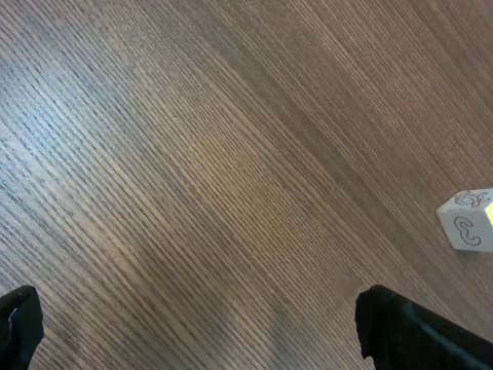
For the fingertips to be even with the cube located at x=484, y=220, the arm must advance 10 centimeters.
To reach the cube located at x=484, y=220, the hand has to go right.
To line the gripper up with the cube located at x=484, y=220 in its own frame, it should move 17 centimeters right and 3 centimeters down.
